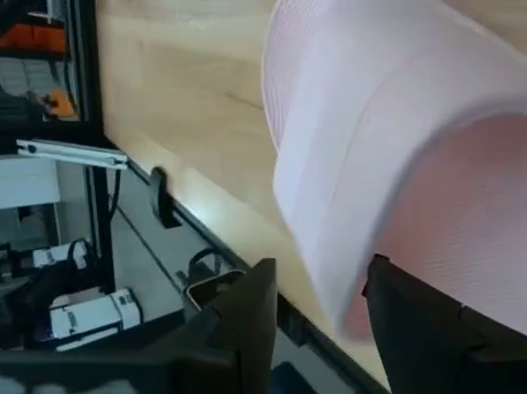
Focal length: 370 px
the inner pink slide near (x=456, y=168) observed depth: 12.6 cm
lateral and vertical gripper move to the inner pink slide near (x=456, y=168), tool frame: right 4.8 cm, then up 2.4 cm
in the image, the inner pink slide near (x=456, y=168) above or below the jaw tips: above
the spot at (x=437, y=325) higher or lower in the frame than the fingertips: lower
